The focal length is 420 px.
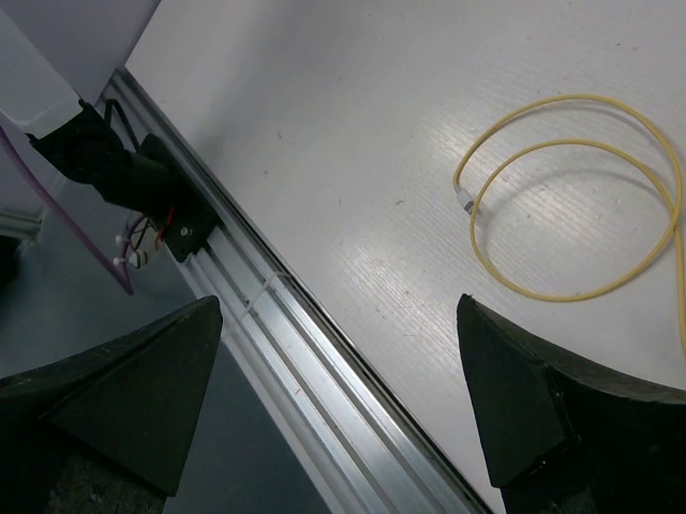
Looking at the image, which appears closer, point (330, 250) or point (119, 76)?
point (330, 250)

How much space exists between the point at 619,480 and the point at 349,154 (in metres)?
0.343

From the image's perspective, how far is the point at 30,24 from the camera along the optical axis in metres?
0.566

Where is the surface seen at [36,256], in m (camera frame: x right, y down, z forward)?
(-0.512, 0.003, 0.678)

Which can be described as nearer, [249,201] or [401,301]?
[401,301]

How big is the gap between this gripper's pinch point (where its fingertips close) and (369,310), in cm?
19.0

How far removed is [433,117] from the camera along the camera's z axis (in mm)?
340

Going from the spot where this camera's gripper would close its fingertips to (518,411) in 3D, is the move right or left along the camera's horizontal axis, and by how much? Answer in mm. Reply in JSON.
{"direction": "right", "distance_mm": 42}

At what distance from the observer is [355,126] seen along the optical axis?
38.2 cm

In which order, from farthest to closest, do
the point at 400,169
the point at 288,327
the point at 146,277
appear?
1. the point at 146,277
2. the point at 288,327
3. the point at 400,169

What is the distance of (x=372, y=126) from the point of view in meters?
0.371

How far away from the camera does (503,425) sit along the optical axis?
10.1 cm

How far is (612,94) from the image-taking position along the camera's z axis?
0.895ft

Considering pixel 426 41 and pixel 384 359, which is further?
pixel 426 41

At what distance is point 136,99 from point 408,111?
450 millimetres

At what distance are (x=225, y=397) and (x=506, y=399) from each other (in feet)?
1.151

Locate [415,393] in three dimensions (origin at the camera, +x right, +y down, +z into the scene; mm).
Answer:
(46, 100, 303)

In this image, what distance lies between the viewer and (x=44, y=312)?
627 millimetres

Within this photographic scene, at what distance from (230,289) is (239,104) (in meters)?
0.214

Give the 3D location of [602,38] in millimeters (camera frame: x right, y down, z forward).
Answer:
(170, -147, 283)

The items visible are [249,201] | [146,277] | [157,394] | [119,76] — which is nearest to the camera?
[157,394]

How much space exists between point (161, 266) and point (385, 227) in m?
0.293

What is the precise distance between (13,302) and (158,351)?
78.0 cm

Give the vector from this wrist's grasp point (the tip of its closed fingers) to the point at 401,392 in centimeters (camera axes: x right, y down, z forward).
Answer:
(4.2, 8.3, 15.9)

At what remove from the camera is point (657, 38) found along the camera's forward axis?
265 millimetres

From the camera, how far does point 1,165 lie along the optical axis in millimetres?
636

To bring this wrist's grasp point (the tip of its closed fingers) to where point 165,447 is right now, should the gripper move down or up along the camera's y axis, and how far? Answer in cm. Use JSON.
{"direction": "down", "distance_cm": 3.1}
